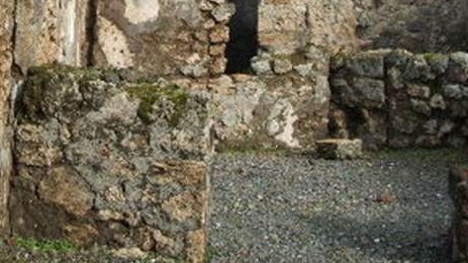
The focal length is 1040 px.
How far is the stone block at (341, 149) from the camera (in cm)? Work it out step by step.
Edges: (314, 149), (362, 149)
Real size ≈ 34.7 cm
Apparent size = 362 − 314 = 48 px
Depth = focal length × real size ÷ apparent size = 1040 × 34.7 ÷ 48 = 751.8 cm
